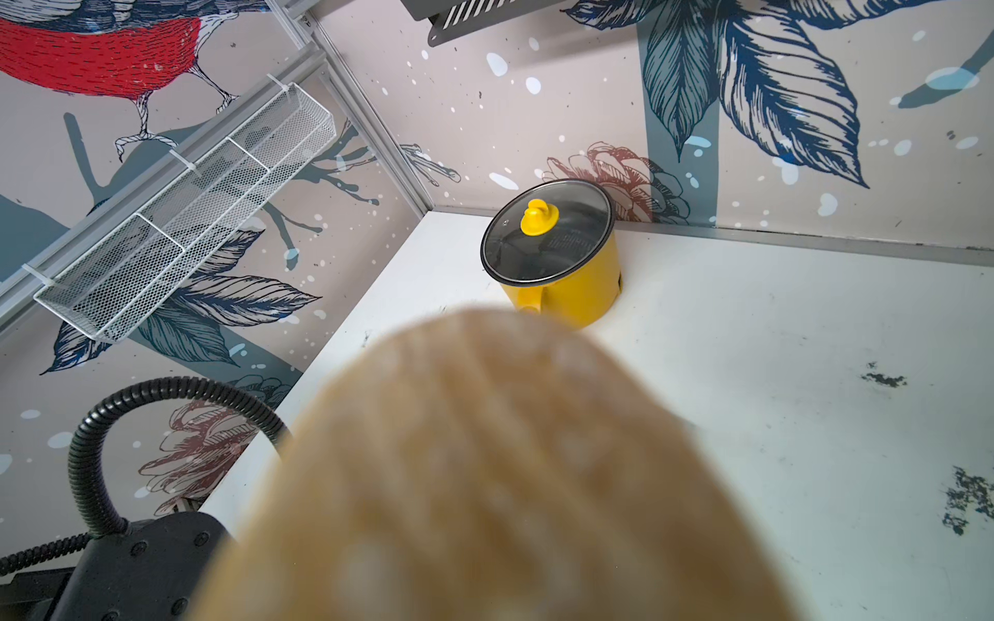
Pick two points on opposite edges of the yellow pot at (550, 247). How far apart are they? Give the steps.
Physical size ≈ 17.7 cm
Edges: (541, 185), (557, 317)
Size in the image = sqrt((557 - 541)^2 + (317 - 185)^2) = 133 px
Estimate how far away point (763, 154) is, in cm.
41.1
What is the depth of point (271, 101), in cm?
57.0
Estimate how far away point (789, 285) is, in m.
0.399
